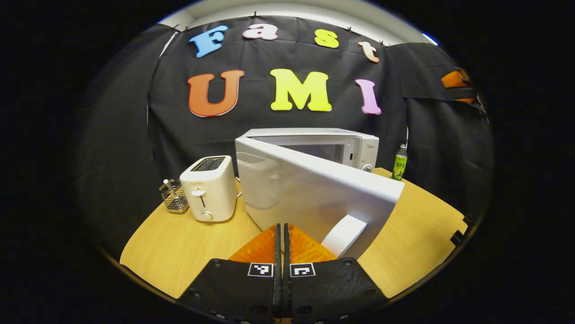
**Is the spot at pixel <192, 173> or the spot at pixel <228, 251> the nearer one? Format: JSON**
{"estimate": "spot at pixel <228, 251>"}

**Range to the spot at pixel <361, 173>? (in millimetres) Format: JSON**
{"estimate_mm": 114}

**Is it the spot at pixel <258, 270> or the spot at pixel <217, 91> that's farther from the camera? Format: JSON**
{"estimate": "spot at pixel <217, 91>"}

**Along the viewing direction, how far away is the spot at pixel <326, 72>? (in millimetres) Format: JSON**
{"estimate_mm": 678}

